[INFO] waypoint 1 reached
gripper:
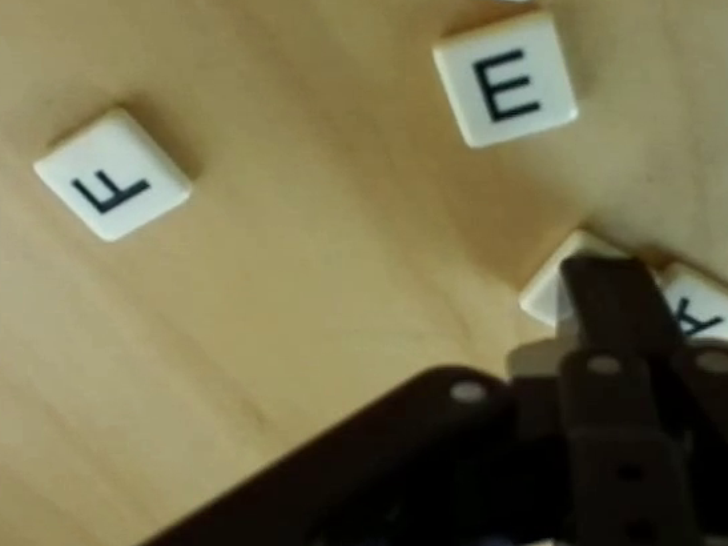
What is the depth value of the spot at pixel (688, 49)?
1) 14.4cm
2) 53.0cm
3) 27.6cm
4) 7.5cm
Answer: 1
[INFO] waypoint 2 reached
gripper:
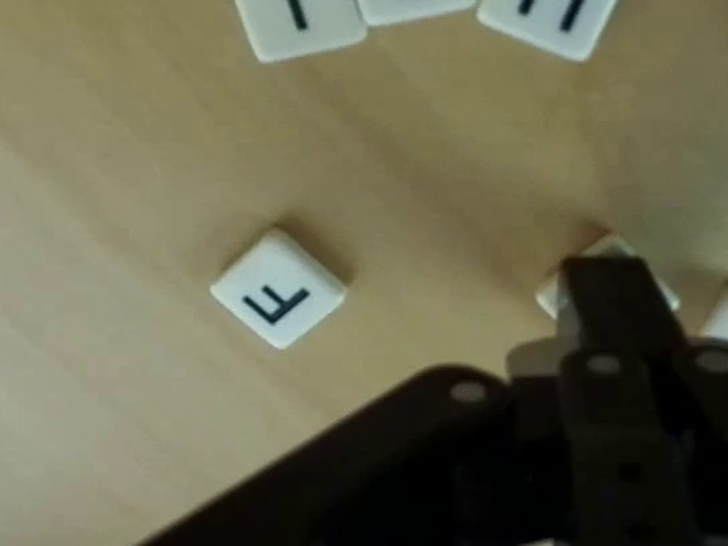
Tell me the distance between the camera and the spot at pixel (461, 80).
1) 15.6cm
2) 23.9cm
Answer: 1
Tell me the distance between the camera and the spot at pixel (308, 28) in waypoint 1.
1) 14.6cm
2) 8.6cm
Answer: 1
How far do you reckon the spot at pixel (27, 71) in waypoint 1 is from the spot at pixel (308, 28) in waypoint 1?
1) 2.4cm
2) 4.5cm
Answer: 2
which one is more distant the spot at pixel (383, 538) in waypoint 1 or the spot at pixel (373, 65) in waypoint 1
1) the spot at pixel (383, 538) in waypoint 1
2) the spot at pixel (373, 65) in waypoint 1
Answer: 2
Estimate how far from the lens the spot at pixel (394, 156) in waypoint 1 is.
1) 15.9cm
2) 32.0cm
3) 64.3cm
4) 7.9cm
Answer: 1
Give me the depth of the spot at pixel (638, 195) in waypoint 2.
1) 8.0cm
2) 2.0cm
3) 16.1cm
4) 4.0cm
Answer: 3
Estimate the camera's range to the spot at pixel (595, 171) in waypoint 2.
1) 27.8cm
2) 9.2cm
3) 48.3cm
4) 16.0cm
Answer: 4
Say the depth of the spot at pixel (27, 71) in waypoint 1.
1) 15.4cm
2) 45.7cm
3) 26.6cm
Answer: 1
